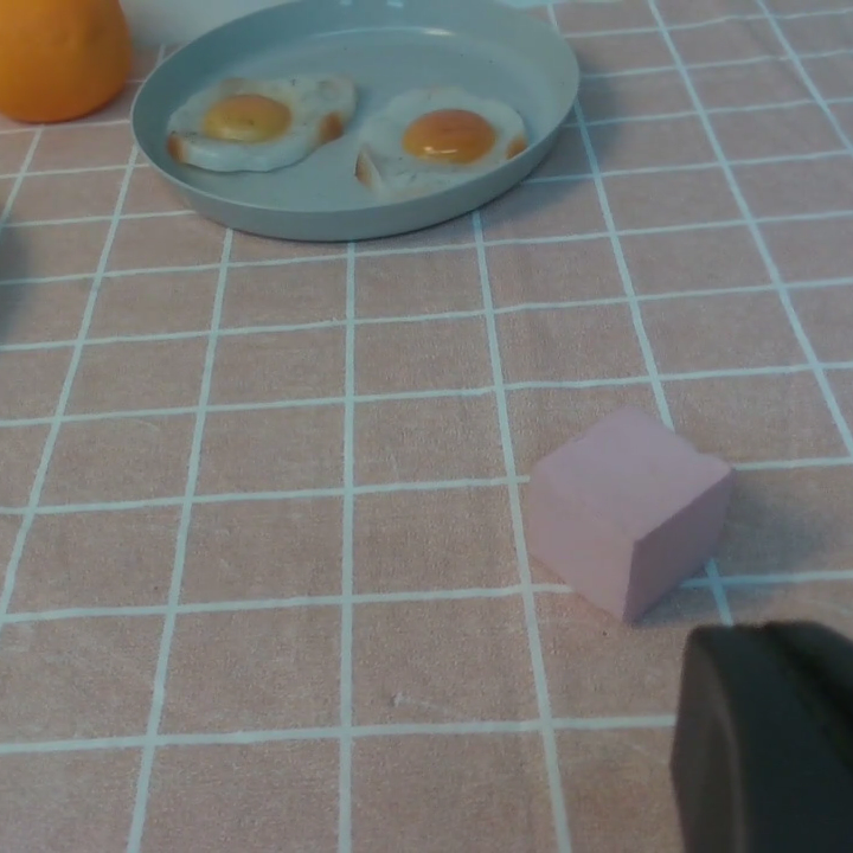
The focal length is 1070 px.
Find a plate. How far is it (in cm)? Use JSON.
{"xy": [405, 45], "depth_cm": 49.4}
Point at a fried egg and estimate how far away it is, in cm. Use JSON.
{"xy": [247, 126], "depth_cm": 45.4}
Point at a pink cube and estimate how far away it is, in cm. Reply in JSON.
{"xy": [626, 493], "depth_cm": 25.5}
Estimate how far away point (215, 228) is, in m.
0.421
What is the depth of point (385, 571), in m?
0.292
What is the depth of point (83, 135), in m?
0.484
